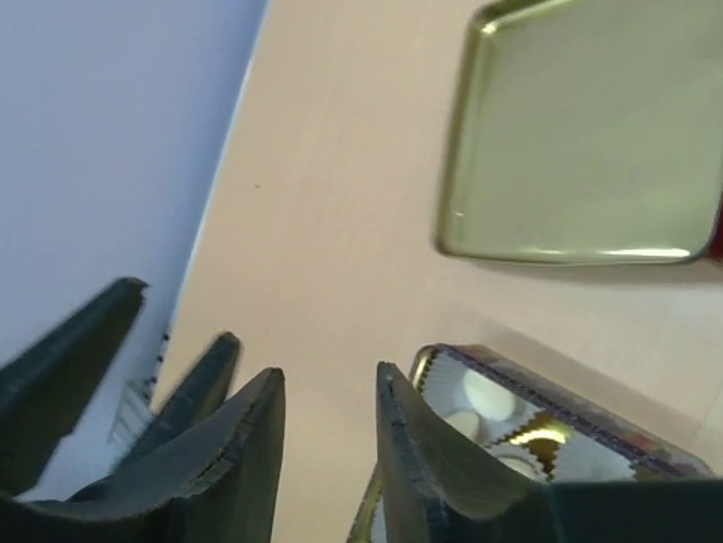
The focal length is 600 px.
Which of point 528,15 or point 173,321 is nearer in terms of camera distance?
point 528,15

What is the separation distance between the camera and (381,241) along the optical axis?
472 mm

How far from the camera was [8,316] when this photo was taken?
0.601 meters

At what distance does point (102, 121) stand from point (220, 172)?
12.3cm

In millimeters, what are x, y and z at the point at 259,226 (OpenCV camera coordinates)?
(-99, -43, 577)

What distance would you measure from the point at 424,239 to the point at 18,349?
1.520ft

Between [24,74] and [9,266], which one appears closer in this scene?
[24,74]

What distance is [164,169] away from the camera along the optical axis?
650mm

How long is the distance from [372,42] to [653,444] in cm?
36.7

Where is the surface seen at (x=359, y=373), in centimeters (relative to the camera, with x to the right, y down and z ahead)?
(-0.1, 8.2, 47.3)

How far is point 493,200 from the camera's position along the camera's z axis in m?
0.408

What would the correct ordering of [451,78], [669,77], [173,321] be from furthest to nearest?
1. [173,321]
2. [451,78]
3. [669,77]

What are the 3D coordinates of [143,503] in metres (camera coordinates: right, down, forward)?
(-0.025, 0.027, 0.067)

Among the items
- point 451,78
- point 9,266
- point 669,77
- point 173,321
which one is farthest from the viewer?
point 173,321

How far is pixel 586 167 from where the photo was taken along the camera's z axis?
0.367 metres

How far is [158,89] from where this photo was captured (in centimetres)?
61.2

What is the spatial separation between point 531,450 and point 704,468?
88mm

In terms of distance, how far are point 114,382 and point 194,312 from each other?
6.89 inches

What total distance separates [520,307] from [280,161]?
0.282 meters

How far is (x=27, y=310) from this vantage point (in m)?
0.611

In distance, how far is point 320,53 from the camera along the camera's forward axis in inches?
21.21

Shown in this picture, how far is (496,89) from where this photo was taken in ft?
1.358

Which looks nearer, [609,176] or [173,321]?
[609,176]
